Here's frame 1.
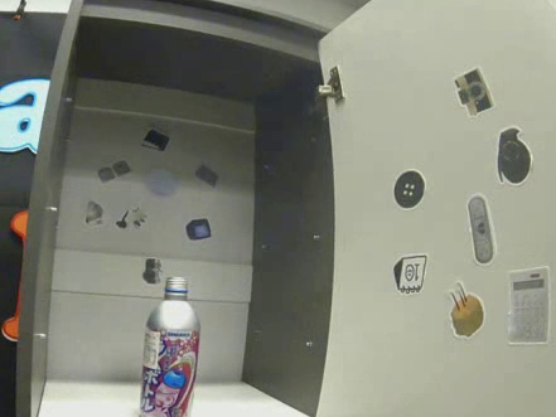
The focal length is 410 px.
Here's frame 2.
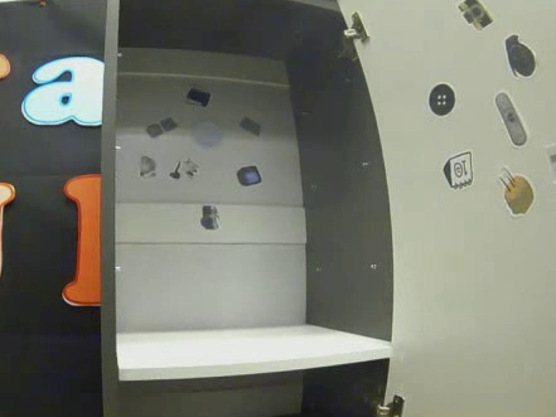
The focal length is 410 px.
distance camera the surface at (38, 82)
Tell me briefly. Somewhere near 79.9 centimeters.
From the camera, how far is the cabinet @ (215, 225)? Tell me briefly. About 69.4 centimeters from the camera.
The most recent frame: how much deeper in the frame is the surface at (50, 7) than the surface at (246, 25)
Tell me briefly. Something like 21.5 centimeters.
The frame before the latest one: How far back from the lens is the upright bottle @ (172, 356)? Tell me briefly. Looks like 39.5 centimeters.
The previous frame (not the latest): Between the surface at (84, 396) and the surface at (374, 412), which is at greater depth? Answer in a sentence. The surface at (84, 396) is further.
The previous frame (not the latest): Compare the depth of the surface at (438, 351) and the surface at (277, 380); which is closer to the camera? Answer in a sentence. That's the surface at (438, 351).
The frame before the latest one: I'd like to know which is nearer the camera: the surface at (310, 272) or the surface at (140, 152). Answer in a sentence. The surface at (310, 272) is in front.
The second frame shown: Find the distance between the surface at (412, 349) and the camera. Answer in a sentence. The surface at (412, 349) sits about 44.2 centimeters away.
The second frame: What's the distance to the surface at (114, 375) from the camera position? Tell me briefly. About 33.1 centimeters from the camera.
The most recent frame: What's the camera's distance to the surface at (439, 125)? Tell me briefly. Approximately 42.8 centimeters.
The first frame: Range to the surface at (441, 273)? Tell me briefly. Depth: 34.5 centimeters.
